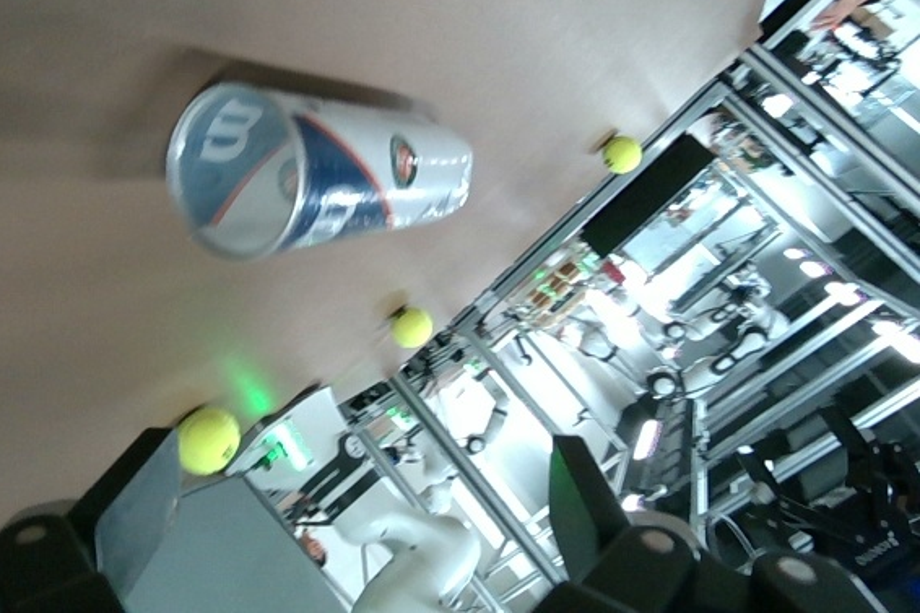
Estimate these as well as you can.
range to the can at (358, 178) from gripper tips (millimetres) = 172
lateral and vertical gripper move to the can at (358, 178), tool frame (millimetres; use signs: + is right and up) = -13, 75
